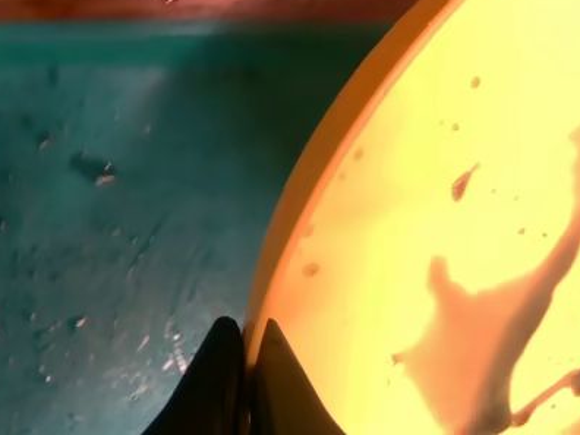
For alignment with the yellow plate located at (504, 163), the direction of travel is right.
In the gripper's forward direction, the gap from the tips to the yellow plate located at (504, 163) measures 3 centimeters.
